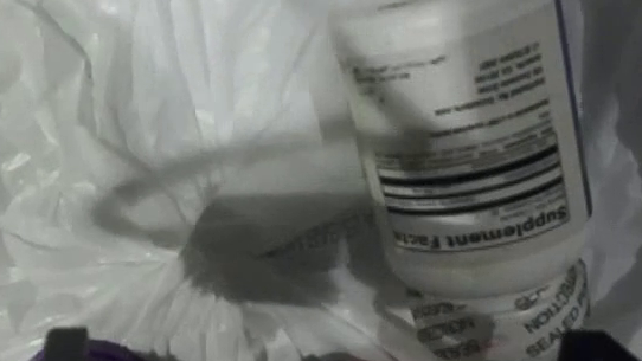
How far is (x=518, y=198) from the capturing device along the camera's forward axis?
0.19 metres

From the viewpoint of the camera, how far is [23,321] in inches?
9.15

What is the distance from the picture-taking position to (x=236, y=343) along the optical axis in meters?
0.24

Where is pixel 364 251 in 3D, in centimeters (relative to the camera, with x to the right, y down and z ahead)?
(1.1, 1.9, 23.0)

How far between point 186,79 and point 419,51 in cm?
6.4

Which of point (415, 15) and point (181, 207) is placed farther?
point (181, 207)

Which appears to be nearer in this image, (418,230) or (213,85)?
(418,230)

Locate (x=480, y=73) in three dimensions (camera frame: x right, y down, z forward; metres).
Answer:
(0.030, -0.020, 0.178)

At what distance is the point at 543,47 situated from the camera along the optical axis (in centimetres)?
18.3

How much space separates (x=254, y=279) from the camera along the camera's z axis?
0.23 meters

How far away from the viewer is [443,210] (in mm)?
189

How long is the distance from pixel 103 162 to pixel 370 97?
0.242 ft

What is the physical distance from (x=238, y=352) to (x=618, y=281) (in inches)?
3.84

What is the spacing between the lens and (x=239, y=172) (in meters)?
0.22

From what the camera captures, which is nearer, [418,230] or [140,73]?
[418,230]

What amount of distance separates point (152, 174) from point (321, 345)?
0.07 meters

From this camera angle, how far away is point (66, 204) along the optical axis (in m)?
0.22

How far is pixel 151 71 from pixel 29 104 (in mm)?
33

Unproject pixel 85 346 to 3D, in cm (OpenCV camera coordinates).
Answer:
(-3.9, 2.8, 14.0)

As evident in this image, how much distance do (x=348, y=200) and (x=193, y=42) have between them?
0.183 ft

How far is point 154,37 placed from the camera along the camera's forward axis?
21.2 cm
